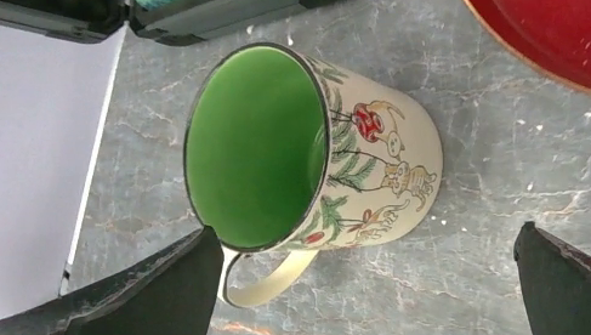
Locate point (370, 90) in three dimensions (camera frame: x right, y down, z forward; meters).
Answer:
(0.039, -0.040, 0.269)

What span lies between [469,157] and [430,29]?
8.5 centimetres

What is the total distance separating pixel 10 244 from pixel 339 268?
433mm

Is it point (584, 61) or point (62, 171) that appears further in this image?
point (62, 171)

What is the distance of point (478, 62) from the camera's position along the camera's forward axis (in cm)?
29.6

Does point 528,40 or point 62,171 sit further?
point 62,171

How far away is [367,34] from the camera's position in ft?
1.157

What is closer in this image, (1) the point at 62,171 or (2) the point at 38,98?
(2) the point at 38,98

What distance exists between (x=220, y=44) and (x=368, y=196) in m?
0.250

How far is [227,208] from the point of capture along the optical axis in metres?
0.288

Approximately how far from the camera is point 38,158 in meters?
0.613

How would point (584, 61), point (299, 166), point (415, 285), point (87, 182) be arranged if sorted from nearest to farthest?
1. point (584, 61)
2. point (415, 285)
3. point (299, 166)
4. point (87, 182)

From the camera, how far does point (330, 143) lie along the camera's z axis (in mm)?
227

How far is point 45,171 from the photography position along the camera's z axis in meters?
0.623

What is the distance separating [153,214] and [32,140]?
0.196 meters

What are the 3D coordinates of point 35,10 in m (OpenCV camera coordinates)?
(-0.191, -0.117, 0.425)

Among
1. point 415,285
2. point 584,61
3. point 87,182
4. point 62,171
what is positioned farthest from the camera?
point 62,171

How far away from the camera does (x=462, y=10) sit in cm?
30.6

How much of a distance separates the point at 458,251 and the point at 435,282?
0.024m

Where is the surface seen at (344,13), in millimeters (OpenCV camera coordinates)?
(35, -107, 367)

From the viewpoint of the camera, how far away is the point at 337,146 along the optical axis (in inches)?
9.05

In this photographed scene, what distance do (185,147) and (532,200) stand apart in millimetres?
188

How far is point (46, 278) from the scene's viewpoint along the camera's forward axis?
0.658 meters
